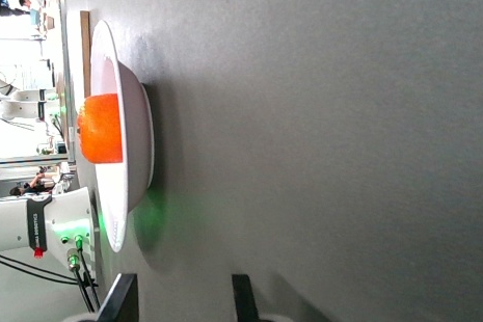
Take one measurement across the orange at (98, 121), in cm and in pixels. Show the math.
True size ~ 6.0 cm
Opposite edges: (96, 96), (102, 163)
Size in the image = sqrt((102 - 96)**2 + (163 - 96)**2) = 67 px
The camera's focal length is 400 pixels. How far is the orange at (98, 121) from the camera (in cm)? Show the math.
Distance = focal length * true size / size in the image = 400 * 6.0 / 67 = 35.8 cm
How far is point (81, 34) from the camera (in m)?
0.78
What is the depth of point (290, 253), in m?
0.16
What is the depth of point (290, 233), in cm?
15.7
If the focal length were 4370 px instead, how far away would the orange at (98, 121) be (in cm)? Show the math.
Distance = focal length * true size / size in the image = 4370 * 6.0 / 67 = 391.3 cm
